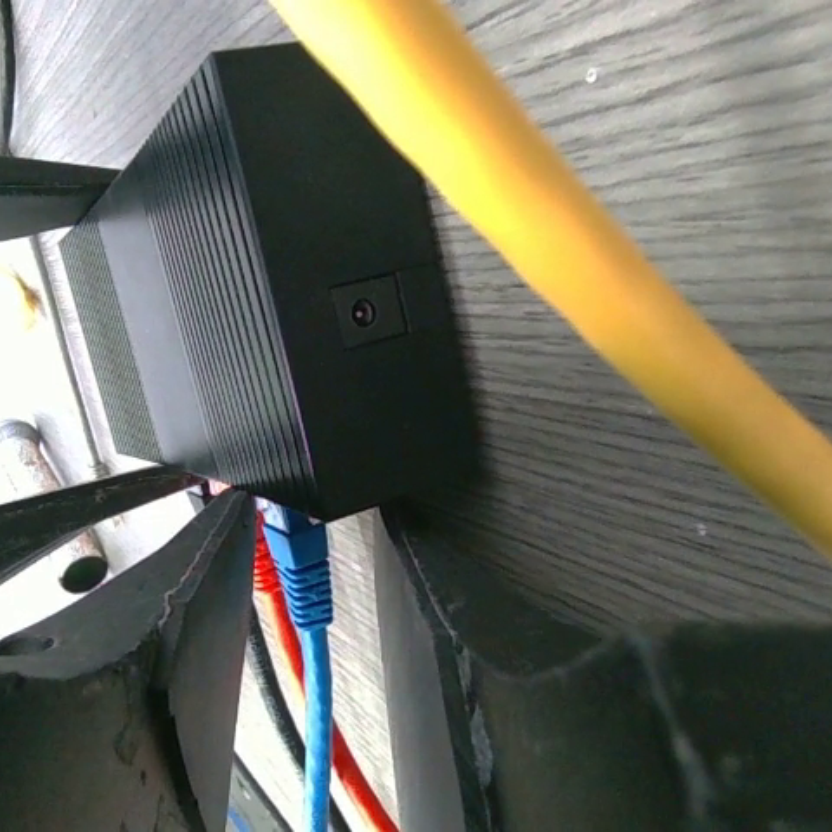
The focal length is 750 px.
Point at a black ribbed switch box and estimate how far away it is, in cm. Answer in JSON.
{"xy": [255, 260], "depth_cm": 10.5}
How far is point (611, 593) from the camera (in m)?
0.105
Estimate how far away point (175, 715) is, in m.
0.078
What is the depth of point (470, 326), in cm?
11.2
